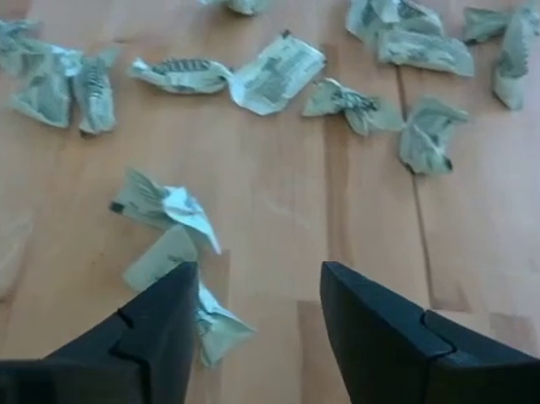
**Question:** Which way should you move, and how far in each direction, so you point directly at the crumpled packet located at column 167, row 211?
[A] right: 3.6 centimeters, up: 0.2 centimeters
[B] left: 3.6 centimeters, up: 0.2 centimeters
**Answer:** [B] left: 3.6 centimeters, up: 0.2 centimeters

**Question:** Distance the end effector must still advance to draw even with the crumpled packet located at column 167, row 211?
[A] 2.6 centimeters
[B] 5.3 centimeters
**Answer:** [B] 5.3 centimeters

